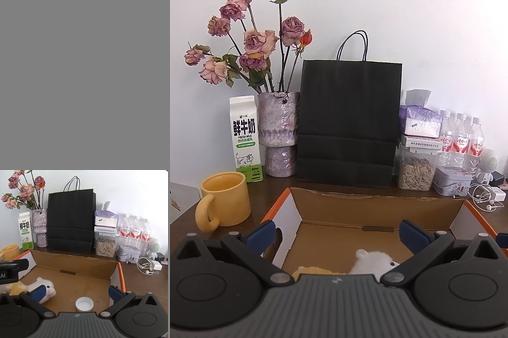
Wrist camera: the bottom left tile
farther item, the seed jar seen at (105, 230) vs the white cap seen at (84, 304) - The seed jar
point-to-point distance the seed jar seen at (105, 230)–the plush sheep seen at (49, 291) - 12.5 in
distance camera to the cardboard box seen at (72, 265) - 12.5 in
farther item, the plush sheep seen at (49, 291) vs the point at (116, 249) - The point at (116, 249)
estimated depth of the point at (79, 266) - 12.3 in
distance from camera to the point at (52, 252) - 19.9 in
lens-to-point at (40, 279) distance - 8.6 in
nearest pick (the point at (103, 271), the point at (142, 308)) - The point at (142, 308)
